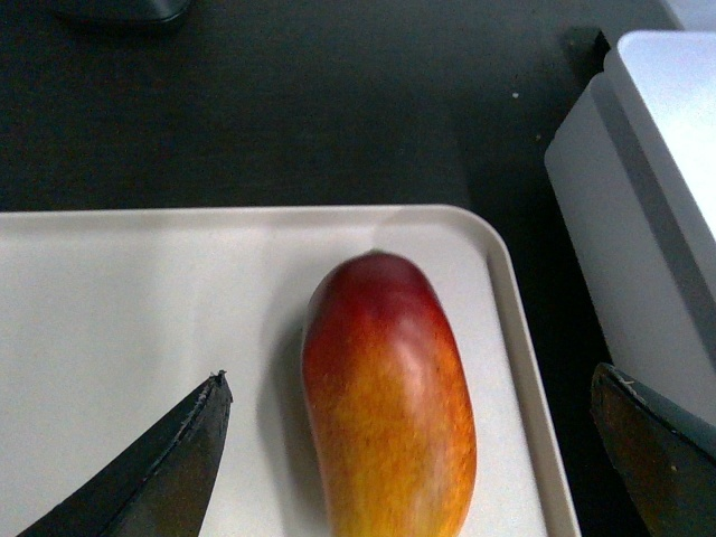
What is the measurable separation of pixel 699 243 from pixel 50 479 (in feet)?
0.836

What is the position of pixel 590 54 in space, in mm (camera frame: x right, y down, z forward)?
(166, -168, 335)

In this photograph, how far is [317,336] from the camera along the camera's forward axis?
0.525 ft

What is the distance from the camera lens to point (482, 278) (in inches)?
8.92

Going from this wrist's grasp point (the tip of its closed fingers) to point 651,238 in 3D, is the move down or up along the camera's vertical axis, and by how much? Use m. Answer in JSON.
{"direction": "up", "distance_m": 0.038}

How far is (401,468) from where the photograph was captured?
137 millimetres

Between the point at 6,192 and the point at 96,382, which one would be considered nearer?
the point at 96,382

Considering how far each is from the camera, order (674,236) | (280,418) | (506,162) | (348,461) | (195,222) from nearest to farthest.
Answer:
(348,461)
(674,236)
(280,418)
(195,222)
(506,162)

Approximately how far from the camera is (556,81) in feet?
1.040

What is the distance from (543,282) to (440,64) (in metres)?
0.179

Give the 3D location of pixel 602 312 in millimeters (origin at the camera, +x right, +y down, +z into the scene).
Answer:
(108, 16, 207)

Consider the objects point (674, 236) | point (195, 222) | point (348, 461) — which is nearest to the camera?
point (348, 461)

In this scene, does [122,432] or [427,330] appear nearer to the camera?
[427,330]

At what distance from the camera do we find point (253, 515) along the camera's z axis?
174 millimetres

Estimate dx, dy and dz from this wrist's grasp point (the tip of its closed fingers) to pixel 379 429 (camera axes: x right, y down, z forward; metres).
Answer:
(-0.005, 0.024, 0.039)

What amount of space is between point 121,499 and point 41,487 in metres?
0.152

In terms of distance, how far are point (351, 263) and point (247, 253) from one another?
2.94 inches

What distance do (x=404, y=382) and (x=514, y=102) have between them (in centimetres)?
23.8

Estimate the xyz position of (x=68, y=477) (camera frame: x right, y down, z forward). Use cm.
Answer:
(-11.8, 7.9, 17.8)

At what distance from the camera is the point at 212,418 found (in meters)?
0.089

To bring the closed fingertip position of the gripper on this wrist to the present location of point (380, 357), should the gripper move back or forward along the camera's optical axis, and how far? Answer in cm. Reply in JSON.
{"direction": "forward", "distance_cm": 4.5}

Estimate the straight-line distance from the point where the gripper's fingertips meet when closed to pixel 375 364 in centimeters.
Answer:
4.5

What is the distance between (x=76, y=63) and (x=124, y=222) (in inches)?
5.70

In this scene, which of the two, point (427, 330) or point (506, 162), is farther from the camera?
point (506, 162)

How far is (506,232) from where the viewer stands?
247 millimetres

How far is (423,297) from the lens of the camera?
0.537 ft

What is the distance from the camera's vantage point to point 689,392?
0.149m
